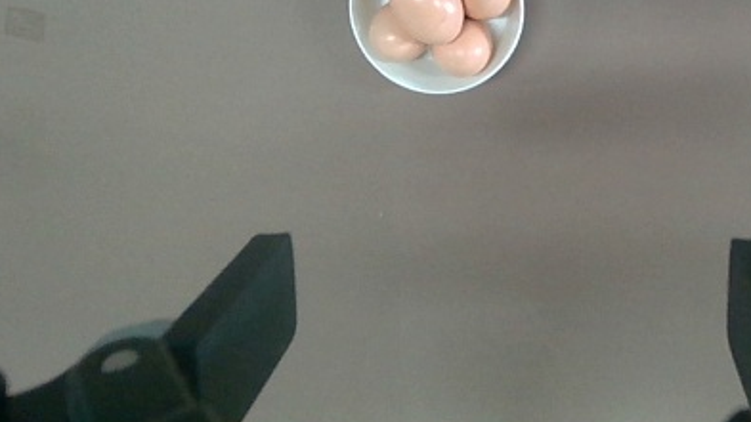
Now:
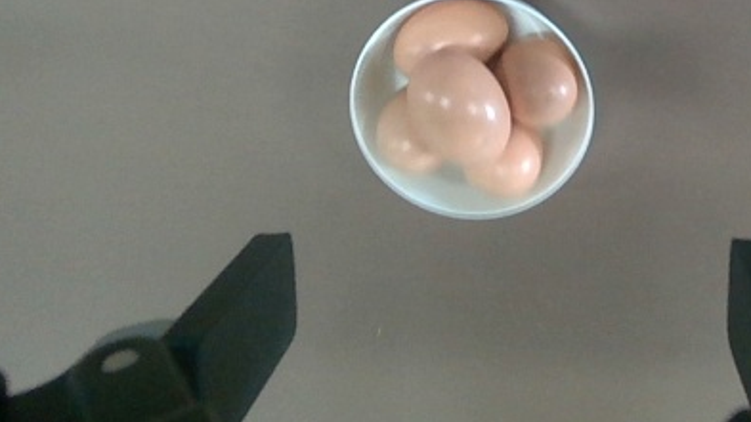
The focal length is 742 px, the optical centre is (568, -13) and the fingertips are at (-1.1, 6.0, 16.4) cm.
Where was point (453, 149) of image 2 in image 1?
[423, 34]
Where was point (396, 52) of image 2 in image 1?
out of view
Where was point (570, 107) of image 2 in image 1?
[506, 4]
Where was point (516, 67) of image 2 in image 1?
out of view
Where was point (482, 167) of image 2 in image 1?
[444, 48]
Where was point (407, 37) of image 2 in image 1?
out of view
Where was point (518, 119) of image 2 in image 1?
[470, 14]
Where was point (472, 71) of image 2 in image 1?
out of view
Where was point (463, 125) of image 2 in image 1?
[428, 13]
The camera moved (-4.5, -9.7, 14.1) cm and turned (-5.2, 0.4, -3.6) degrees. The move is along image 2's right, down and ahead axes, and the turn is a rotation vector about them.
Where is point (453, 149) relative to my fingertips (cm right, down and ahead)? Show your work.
In image 1: (423, 34)
Lens distortion: small
With the camera's turn undone = (423, 34) rotated by (5.2, -0.4, 3.6) degrees = (417, -43)
Disparity in y = -43 - 149 = -192 px
Pixels from centre = -43 - (-13) = -30 px
Depth = (focal length * move down - pixels from centre * move ahead) / disparity = (742 * (-9.7) - (-30) * 14.1) / (-192) = (-7197.4 - (-423)) / (-192) = -6774.4 / (-192) = 35.3 cm
Right of the camera = (x - centre x) * depth / focal length = (453 - 568) * 35.3 / 742 = -5.5 cm
Down from the camera = (y - centre y) * depth / focal length = (149 - (-13)) * 35.3 / 742 = 7.7 cm
From the fingertips = (right, down, depth) - fingertips = (-5.5, 7.7, 35.3) - (-1.1, 6.0, 16.4) = (-4.4, 1.7, 18.9) cm
If I closed now, would that point be between the fingertips? no
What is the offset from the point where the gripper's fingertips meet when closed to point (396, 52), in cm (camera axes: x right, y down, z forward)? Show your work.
In image 1: out of view, so can't triangulate
Depth ≈ 36.4 cm
Right of the camera = (x - centre x) * depth / focal length = (396 - 568) * 36.4 / 742 = -8.4 cm
Down from the camera = (y - centre y) * depth / focal length = (52 - (-13)) * 36.4 / 742 = 3.2 cm
From the fingertips = (right, down, depth) - fingertips = (-8.4, 3.2, 36.4) - (-1.1, 6.0, 16.4) = (-7.3, -2.8, 20.0) cm
If I closed now, would that point be between the fingertips? no
